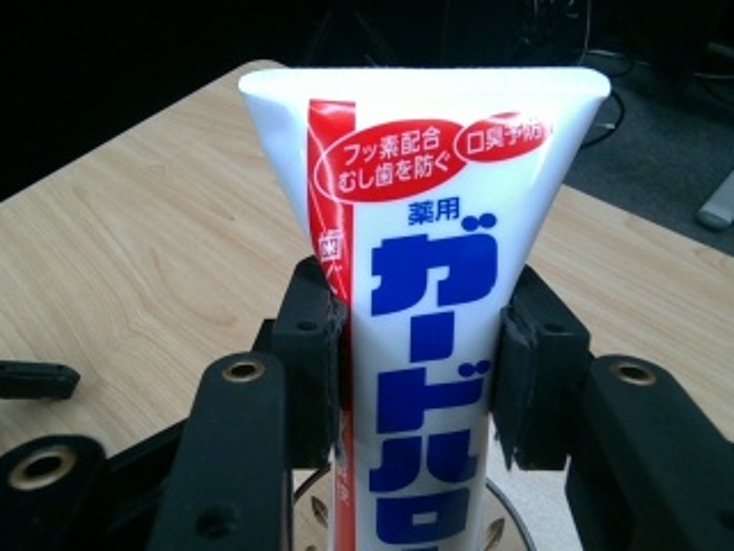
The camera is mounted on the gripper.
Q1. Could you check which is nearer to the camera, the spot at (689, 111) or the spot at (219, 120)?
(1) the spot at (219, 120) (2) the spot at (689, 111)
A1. 1

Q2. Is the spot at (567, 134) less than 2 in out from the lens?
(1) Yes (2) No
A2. 2

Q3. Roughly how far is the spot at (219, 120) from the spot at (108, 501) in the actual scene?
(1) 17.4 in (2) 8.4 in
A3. 1

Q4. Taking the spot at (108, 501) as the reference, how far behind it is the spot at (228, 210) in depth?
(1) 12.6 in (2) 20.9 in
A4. 1

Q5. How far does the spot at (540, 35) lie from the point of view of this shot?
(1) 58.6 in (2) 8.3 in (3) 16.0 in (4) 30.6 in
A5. 1

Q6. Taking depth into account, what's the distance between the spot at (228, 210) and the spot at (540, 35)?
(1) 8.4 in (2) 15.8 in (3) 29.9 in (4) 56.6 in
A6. 4

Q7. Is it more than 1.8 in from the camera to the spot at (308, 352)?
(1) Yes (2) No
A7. 1

